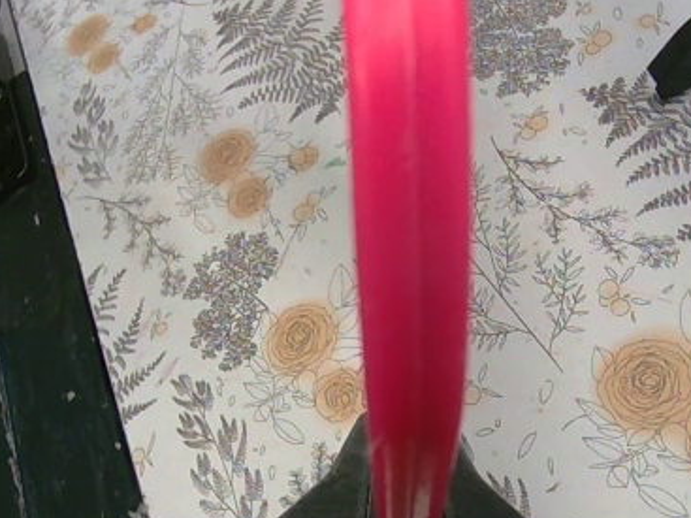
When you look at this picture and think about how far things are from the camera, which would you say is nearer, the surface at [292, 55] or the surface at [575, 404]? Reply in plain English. It looks like the surface at [575, 404] is nearer.
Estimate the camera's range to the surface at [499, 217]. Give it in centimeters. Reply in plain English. It's roughly 36.2 cm from the lens.
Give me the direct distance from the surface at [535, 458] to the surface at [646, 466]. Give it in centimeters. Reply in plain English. About 4.4 cm apart.
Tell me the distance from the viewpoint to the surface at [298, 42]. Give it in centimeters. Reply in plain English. 49.5 cm, roughly.
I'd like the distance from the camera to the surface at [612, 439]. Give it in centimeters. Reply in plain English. Estimated at 28.5 cm.
